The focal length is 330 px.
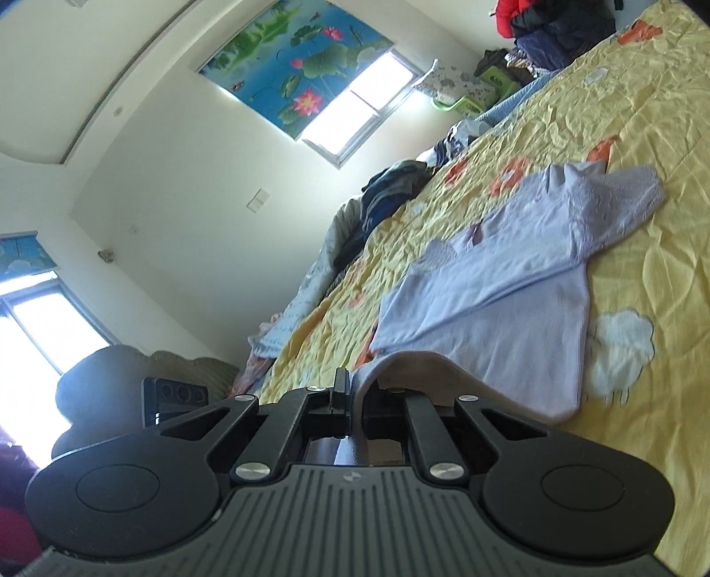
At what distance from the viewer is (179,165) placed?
224.1cm

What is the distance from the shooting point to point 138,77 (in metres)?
1.80

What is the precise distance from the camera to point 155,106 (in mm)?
2099

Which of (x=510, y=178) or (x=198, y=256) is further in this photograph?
(x=198, y=256)

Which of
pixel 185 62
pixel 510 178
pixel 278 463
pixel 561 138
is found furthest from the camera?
pixel 185 62

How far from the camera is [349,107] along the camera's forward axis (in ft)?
7.54

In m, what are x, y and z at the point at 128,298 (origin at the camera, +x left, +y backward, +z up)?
(1.759, -2.194, -0.012)

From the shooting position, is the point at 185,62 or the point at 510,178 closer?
the point at 510,178

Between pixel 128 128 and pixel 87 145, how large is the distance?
1.338ft

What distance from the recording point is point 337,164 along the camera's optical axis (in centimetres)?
237.1

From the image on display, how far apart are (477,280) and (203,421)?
319 mm

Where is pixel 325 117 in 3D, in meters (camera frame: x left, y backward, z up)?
(0.195, -2.303, 1.389)

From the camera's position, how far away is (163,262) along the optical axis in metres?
2.38

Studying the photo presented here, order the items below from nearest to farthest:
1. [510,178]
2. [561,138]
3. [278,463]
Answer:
[278,463]
[561,138]
[510,178]

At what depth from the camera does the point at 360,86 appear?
2263mm

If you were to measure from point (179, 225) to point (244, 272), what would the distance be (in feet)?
2.21

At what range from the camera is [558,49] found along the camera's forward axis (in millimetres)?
910

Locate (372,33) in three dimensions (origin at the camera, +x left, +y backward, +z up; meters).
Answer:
(-0.178, -2.127, 2.213)

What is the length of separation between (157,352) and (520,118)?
2223 millimetres

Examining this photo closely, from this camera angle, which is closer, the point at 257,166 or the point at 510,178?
the point at 510,178

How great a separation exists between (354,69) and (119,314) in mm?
2600

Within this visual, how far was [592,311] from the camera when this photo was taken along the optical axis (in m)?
0.18

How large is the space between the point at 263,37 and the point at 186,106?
874mm
